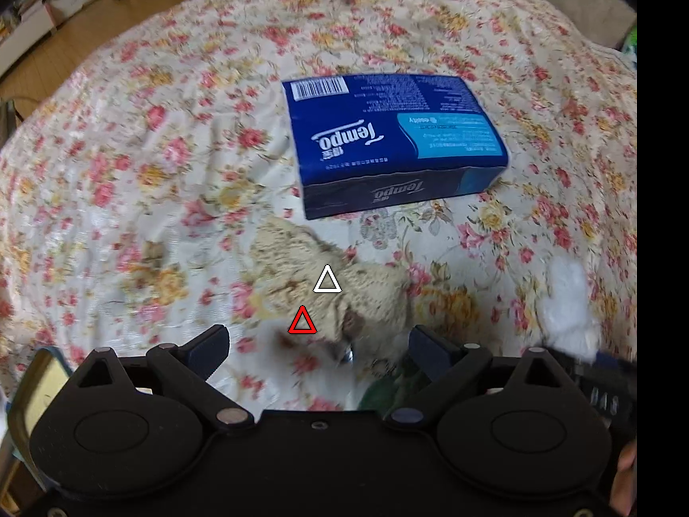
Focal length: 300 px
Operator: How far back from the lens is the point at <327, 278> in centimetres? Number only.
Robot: 20.1
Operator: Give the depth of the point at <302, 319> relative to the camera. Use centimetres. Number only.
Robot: 19.3
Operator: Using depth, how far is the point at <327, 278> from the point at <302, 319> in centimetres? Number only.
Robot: 3.2
